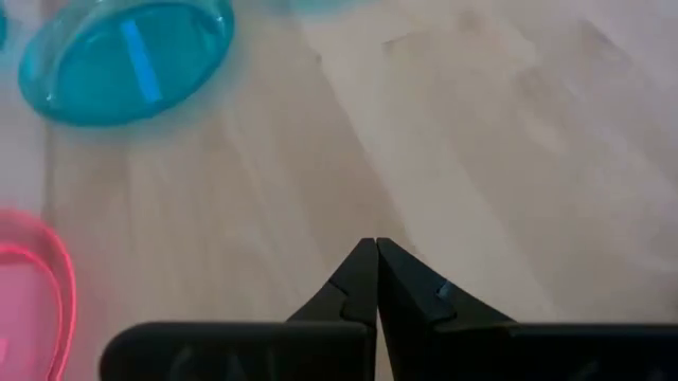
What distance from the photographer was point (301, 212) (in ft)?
0.620

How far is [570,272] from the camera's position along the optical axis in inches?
6.43

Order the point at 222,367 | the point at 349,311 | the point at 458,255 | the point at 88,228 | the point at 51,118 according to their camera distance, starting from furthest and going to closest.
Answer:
1. the point at 51,118
2. the point at 88,228
3. the point at 458,255
4. the point at 349,311
5. the point at 222,367

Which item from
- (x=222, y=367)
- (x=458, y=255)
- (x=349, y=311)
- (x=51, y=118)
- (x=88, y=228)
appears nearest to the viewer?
(x=222, y=367)

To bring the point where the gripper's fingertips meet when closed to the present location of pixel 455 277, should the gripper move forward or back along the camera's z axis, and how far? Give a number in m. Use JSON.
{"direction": "forward", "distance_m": 0.057}

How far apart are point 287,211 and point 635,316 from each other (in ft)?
0.566

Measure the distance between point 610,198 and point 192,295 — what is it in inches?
8.81

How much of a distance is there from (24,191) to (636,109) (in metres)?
0.376

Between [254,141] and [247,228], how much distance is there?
0.058 m

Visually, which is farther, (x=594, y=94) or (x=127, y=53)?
(x=127, y=53)

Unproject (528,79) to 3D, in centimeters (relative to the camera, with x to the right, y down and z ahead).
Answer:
(12.1, -7.4, 22.0)

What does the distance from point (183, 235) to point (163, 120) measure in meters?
0.088

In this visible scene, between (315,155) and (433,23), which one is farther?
(433,23)

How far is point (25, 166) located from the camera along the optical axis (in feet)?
0.713

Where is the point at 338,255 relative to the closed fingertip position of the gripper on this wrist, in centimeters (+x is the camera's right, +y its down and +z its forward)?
(-1.2, 1.4, 6.7)

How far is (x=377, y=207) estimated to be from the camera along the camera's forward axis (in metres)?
0.187

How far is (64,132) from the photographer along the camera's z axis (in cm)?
22.9

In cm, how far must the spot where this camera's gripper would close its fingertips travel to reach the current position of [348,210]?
7.9

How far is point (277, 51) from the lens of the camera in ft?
0.818

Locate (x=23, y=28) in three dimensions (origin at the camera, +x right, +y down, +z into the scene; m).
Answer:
(-0.265, -0.138, 0.283)

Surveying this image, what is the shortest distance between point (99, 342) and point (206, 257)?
6.2 cm

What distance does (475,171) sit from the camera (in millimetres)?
193

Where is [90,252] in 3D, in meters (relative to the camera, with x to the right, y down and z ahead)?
(-0.138, 0.033, 0.187)

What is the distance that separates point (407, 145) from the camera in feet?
0.668

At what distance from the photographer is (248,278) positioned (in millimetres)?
174

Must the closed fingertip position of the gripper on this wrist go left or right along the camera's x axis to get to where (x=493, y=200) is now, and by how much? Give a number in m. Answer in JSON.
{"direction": "right", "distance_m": 0.071}

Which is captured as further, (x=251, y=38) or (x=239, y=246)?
(x=251, y=38)
